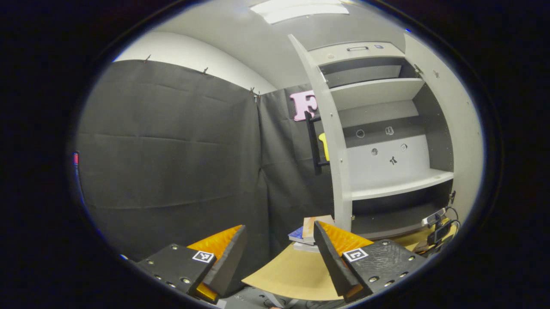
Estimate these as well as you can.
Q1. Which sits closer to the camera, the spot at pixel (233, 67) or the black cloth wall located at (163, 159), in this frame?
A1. black cloth wall located at (163, 159)

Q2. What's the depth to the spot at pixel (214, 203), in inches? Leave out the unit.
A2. 29.1

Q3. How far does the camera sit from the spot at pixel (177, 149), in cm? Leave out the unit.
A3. 63.9

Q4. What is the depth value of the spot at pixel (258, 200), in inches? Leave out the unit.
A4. 39.2

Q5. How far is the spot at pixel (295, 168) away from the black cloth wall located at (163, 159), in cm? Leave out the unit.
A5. 88.3

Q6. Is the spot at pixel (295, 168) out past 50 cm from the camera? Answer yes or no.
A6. yes

